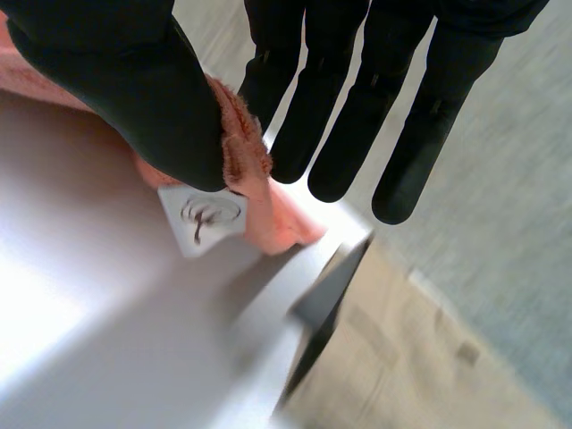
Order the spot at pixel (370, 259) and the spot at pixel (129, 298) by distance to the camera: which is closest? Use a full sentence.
Comparing how far the spot at pixel (370, 259) and the spot at pixel (129, 298) are from the camera, the nearer is the spot at pixel (129, 298).
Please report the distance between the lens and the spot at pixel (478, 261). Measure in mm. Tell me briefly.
The depth of the spot at pixel (478, 261) is 528 mm.
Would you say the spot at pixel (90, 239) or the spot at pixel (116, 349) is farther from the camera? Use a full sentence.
In this photo, of the spot at pixel (90, 239) and the spot at pixel (116, 349), the more distant one is the spot at pixel (90, 239).
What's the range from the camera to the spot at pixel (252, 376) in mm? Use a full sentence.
The estimated depth of the spot at pixel (252, 376) from the camera is 232 mm.
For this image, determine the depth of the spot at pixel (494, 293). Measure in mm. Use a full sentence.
The distance between the lens and the spot at pixel (494, 293) is 535 mm.
